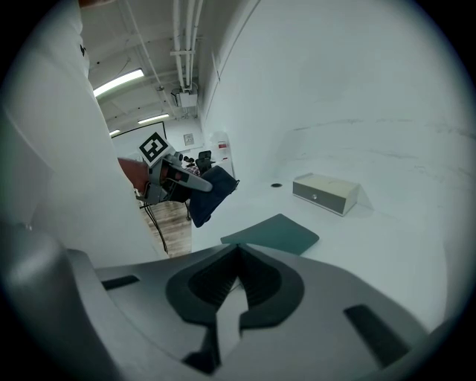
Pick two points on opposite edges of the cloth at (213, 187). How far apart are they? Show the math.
Real span ≈ 13.2 cm
Opposite edges: (190, 214), (226, 172)
Span in pixels = √((226 − 190)² + (214 − 172)²) = 55 px
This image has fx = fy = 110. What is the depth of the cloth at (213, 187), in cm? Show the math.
Distance = focal length × real span ÷ span in pixels = 110 × 13.2 ÷ 55 = 26.4 cm
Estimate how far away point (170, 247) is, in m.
1.156
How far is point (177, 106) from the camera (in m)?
2.809
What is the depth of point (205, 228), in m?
0.361
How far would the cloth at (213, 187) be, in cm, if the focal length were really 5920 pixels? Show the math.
Distance = focal length × real span ÷ span in pixels = 5920 × 13.2 ÷ 55 = 1420.8 cm
